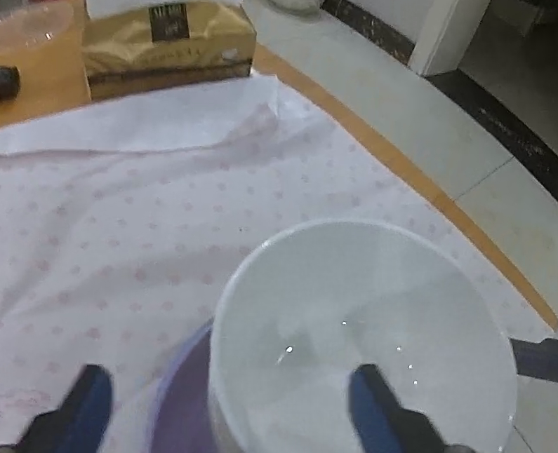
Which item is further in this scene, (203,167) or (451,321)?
(203,167)

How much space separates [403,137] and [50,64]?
40.91 inches

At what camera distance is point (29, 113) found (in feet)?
1.110

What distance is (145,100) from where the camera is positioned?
350 millimetres

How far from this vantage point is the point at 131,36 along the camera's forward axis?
0.331 metres

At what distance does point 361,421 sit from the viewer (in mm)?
99

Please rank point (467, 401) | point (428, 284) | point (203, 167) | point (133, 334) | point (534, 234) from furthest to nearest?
1. point (534, 234)
2. point (203, 167)
3. point (133, 334)
4. point (428, 284)
5. point (467, 401)

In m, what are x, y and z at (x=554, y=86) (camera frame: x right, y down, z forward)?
(1.535, -0.789, 1.929)

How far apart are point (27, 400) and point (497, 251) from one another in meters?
0.385

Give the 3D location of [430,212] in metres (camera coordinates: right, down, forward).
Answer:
(0.133, -0.013, 0.361)

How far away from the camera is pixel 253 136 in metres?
0.356

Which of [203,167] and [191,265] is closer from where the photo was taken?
[191,265]

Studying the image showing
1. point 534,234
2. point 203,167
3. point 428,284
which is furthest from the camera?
point 534,234

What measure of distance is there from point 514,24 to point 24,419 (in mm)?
3118

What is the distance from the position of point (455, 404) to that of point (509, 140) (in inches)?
59.26

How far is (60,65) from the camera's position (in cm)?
39.0

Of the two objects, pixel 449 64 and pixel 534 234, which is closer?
pixel 534 234

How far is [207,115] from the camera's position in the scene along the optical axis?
357 millimetres

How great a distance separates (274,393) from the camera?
0.520ft

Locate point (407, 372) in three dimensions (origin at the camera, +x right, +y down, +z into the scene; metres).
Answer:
(0.056, 0.061, 0.170)

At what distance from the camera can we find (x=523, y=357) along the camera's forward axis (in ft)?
0.509

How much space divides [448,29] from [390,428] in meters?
1.579

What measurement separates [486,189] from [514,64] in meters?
1.229
